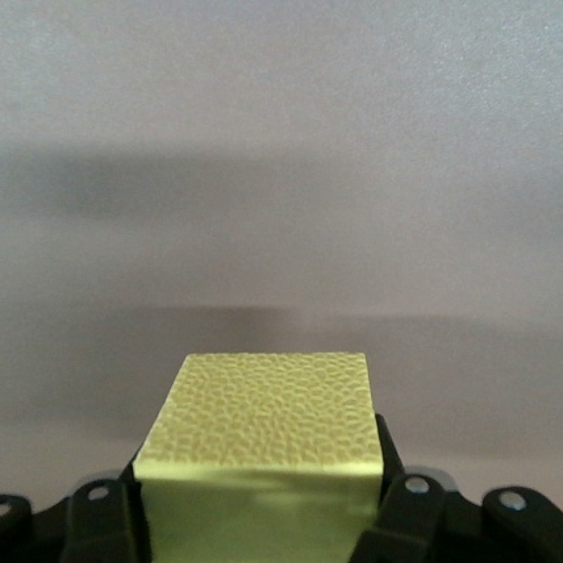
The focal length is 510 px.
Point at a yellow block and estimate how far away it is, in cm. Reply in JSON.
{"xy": [257, 467], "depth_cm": 11.3}
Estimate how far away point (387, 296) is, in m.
0.238
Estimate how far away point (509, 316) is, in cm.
23.8
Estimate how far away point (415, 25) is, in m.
0.208
